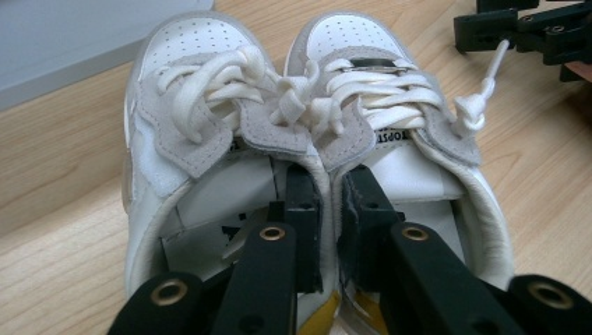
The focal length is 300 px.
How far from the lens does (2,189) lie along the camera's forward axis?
15.3cm

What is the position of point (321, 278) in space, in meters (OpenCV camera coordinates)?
(0.007, 0.031, 0.084)

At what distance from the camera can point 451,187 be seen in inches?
3.84

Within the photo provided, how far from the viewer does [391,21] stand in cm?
23.4

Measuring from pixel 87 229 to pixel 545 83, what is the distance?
0.321 m

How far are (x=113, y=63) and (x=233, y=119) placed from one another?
14.0cm

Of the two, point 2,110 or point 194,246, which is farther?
point 2,110

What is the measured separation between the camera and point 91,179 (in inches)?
6.30

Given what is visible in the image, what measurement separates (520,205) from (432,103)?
0.447ft

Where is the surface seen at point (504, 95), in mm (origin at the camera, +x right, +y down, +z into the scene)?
(153, -53, 220)

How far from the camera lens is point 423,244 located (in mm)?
66

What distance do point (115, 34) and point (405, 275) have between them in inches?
8.35

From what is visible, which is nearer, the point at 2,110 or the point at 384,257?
the point at 384,257

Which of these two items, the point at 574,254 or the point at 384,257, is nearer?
the point at 384,257

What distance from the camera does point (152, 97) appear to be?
0.099 metres

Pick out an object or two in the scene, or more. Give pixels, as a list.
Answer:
- white lace-up sneakers [307,117]

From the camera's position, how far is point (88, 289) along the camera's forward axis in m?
0.141

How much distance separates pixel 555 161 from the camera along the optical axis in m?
0.205
